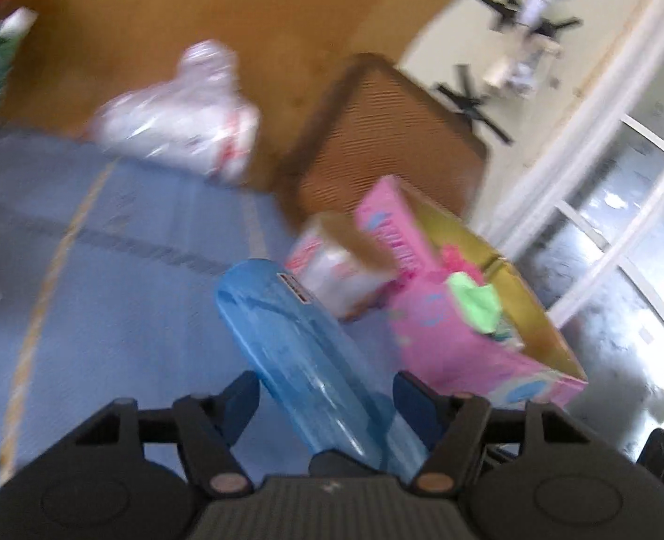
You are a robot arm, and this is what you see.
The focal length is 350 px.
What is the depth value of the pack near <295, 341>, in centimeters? about 14.4 centimeters
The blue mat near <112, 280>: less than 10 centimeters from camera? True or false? false
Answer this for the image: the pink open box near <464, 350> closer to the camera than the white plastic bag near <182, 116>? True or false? true
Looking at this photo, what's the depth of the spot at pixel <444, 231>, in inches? about 21.0 inches
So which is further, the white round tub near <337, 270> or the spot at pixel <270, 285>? the white round tub near <337, 270>
